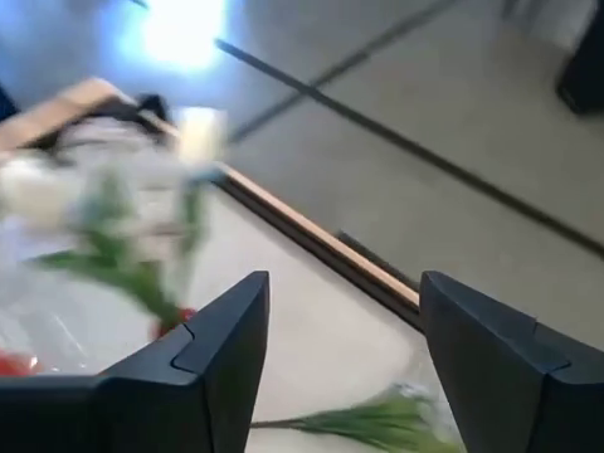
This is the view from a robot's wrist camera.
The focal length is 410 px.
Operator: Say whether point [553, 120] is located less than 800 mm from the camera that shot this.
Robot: no
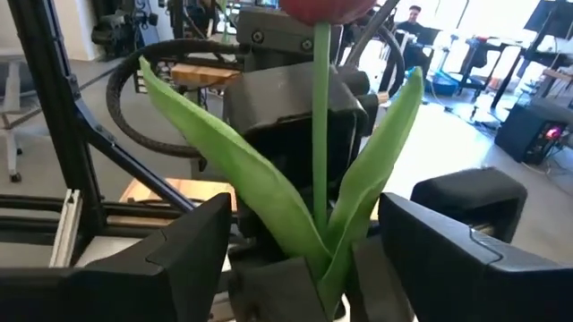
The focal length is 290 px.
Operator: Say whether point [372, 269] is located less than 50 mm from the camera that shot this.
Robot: no
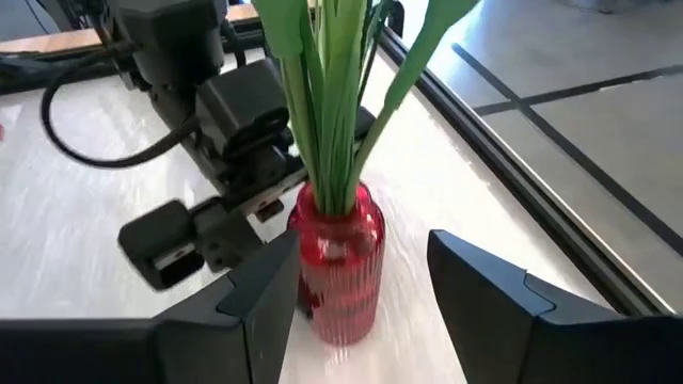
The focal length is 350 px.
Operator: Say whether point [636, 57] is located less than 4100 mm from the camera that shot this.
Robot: yes
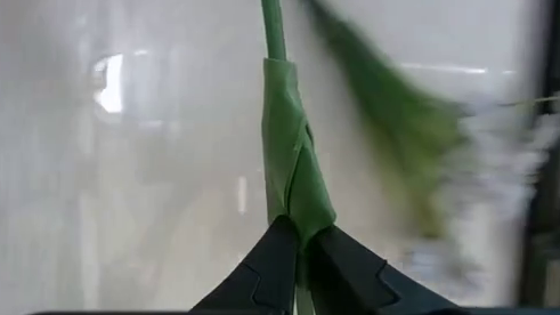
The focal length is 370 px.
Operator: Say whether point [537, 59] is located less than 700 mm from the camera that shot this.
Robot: yes
